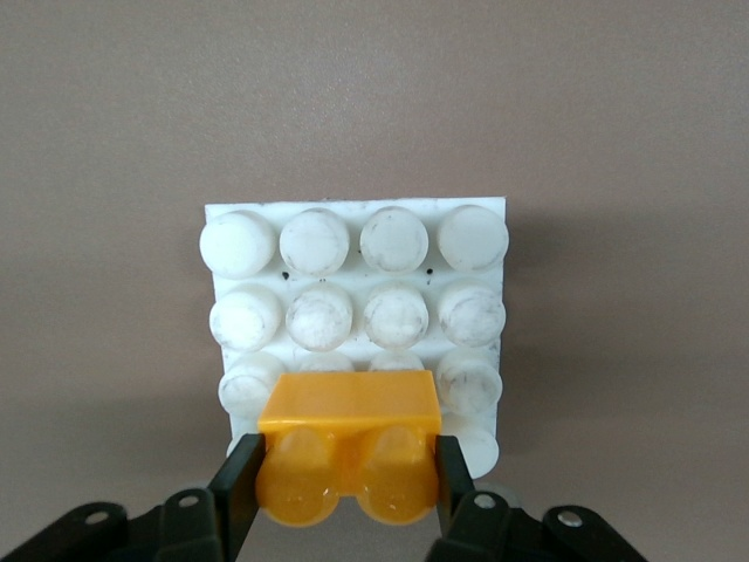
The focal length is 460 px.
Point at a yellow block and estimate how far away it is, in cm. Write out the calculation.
Position in the image: (349, 450)
Opposite edges: (266, 450), (435, 446)
Apparent size = sqrt((435 - 266)**2 + (450 - 446)**2) = 169 px
Real size ~ 5.4 cm
Distance = focal length * real size / apparent size = 460 * 5.4 / 169 = 14.7 cm
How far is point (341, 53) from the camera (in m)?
0.180
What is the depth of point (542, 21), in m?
0.177
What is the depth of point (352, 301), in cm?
19.7
